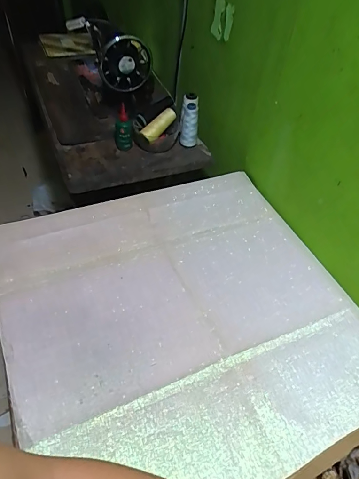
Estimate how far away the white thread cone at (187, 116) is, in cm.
98.5
